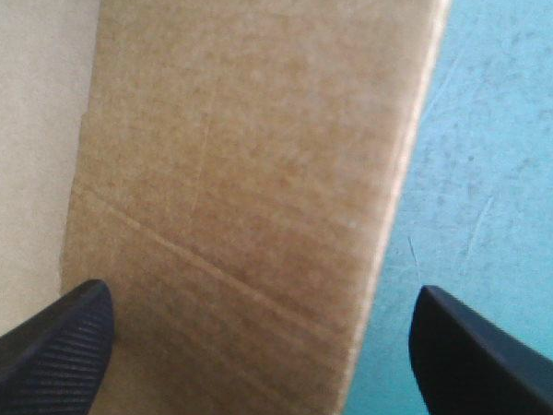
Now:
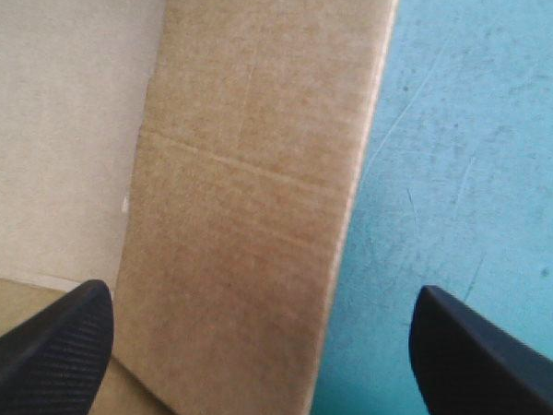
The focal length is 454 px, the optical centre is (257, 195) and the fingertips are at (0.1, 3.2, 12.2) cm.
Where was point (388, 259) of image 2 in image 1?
[384, 322]
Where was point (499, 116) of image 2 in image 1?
[524, 147]
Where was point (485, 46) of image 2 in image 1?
[511, 56]
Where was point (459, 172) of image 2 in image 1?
[473, 217]
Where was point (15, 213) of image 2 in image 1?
out of view
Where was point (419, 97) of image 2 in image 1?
[426, 122]
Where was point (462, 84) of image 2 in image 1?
[480, 105]
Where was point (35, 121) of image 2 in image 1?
out of view
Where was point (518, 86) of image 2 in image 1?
[550, 108]
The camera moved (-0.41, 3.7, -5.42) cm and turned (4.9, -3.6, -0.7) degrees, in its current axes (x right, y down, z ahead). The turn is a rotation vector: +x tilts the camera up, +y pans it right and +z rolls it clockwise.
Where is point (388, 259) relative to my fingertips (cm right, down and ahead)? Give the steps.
In image 1: (384, 322)
Lens distortion: small
Without the rotation = (384, 322) rotated by (-4.9, 3.6, 0.7) degrees = (418, 370)
Disparity in y = 370 - 259 = 111 px
Pixels from centre = 370 - 195 = 175 px
Depth = (focal length * move down - pixels from centre * move ahead) / disparity = (454 * 3.7 - 175 * (-5.42)) / 111 = (1679.8 - (-948.5)) / 111 = 2628.3 / 111 = 23.7 cm
Right of the camera = (x - centre x) * depth / focal length = (388 - 257) * 23.7 / 454 = 6.8 cm
Down from the camera = (y - centre y) * depth / focal length = (259 - 195) * 23.7 / 454 = 3.3 cm
Offset = (right, down, depth) - fingertips = (6.8, 3.3, 23.7) - (0.1, 3.2, 12.2) = (6.7, 0.1, 11.5) cm
Between the fingers? no
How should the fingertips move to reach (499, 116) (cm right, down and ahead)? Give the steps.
In image 1: (524, 147)
Lens distortion: small
Without the rotation = (524, 147) rotated by (-4.9, 3.6, 0.7) degrees = (563, 188)
Disparity in y = 188 - 116 = 72 px
Pixels from centre = 188 - 195 = -7 px
Depth = (focal length * move down - pixels from centre * move ahead) / disparity = (454 * 3.7 - (-7) * (-5.42)) / 72 = (1679.8 - 37.94) / 72 = 1641.86 / 72 = 22.8 cm
Right of the camera: about 12.0 cm
Down from the camera: about -3.9 cm
Offset = (right, down, depth) - fingertips = (12.0, -3.9, 22.8) - (0.1, 3.2, 12.2) = (11.9, -7.1, 10.6) cm
Between the fingers? no
